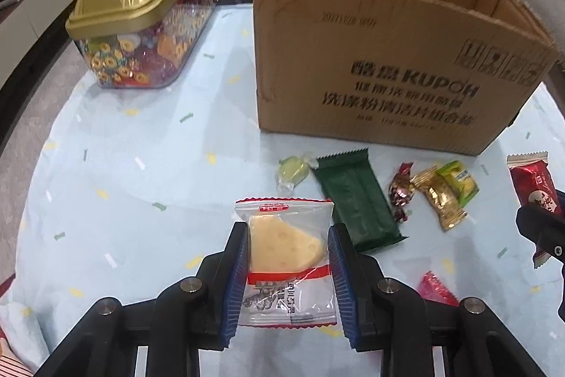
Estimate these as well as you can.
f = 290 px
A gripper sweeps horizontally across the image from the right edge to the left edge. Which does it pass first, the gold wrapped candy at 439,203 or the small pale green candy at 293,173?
the gold wrapped candy
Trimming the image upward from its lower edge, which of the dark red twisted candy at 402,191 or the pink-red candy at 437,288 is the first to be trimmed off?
the pink-red candy
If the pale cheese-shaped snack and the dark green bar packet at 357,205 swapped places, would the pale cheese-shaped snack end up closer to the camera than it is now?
no
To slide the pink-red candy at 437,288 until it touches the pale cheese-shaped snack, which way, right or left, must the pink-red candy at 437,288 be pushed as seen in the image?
left
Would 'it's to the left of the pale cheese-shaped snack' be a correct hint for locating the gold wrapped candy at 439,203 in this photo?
no
